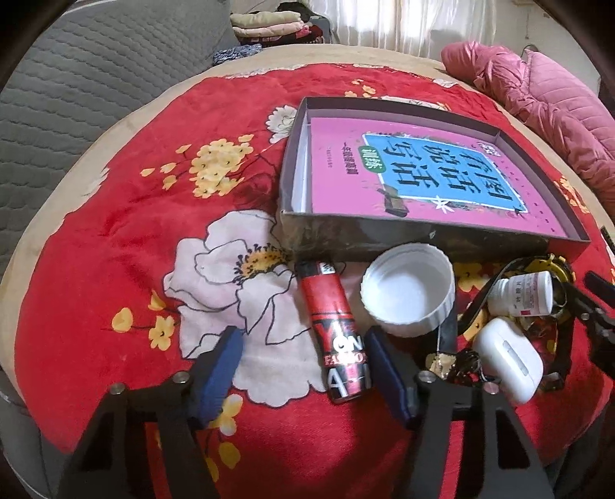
front-most of the white ribbed cap near (409,292), the red floral blanket near (115,230) ... white ribbed cap
depth at the red lighter near (334,330) (inches) ... 4.4
camera-nearest of the point at (296,334) and the point at (184,446) ... point at (184,446)
the white ribbed cap near (409,292) ↔ the red lighter near (334,330) distance (inches) ... 1.7
